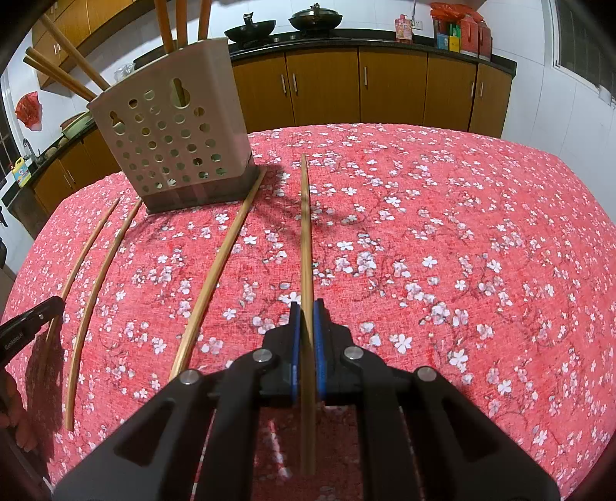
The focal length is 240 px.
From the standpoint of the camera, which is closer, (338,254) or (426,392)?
(426,392)

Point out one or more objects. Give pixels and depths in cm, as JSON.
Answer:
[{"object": "holder", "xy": [183, 135], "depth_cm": 15.4}]

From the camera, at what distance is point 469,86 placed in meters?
0.946

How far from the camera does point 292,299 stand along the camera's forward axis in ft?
0.450

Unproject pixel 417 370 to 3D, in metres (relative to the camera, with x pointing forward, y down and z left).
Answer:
(0.067, 0.041, -0.038)

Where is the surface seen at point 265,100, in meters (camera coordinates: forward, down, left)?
(1.077, -0.811, 0.222)

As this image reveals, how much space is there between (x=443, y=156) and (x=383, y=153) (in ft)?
0.256

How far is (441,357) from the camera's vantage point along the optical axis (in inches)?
4.05

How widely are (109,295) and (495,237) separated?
33.1 cm

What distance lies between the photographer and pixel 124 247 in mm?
187

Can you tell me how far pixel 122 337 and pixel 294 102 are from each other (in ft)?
4.290

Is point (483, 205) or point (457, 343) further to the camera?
point (483, 205)

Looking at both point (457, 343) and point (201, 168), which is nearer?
point (457, 343)

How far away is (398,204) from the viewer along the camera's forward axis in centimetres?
18.2

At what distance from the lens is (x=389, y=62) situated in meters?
0.911

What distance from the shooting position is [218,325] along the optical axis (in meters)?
0.130

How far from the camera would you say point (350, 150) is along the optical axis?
24.7 cm

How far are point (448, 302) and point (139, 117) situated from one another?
0.854 feet
